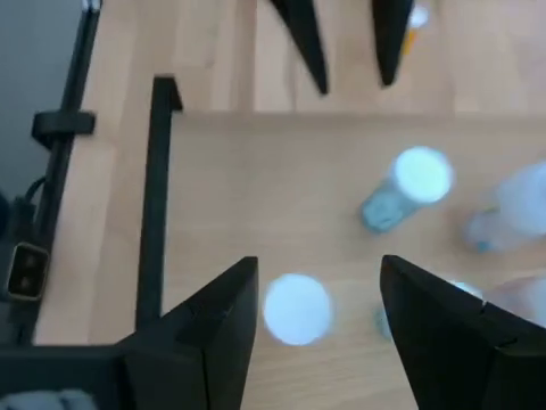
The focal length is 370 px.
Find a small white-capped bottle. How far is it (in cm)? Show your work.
Position in the image: (416, 183)
Opposite edges: (391, 168), (416, 210)
Apparent size = √((416 − 391)² + (210 − 168)²) = 49 px
Real size ≈ 2.2 cm
Depth = focal length × real size / apparent size = 370 × 2.2 / 49 = 16.6 cm
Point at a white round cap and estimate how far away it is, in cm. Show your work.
Position in the image: (298, 303)
Opposite edges: (298, 273), (298, 344)
Apparent size = 344 − 273 = 71 px
Real size ≈ 2.6 cm
Depth = focal length × real size / apparent size = 370 × 2.6 / 71 = 13.5 cm
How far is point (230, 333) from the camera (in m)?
0.07
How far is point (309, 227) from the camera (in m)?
0.21
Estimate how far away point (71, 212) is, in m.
0.35
